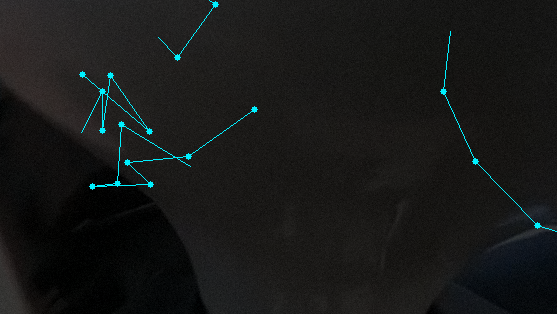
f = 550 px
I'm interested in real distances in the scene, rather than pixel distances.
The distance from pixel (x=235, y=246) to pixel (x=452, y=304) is 3.5 centimeters.
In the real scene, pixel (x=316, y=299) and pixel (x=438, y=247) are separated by 1.6 centimeters, point to point.
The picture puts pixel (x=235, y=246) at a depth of 6.5 centimeters.
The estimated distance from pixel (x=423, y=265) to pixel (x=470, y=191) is 1.3 centimeters.
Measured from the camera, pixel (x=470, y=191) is 5.7 centimeters away.
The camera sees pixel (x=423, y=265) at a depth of 6.5 centimeters.
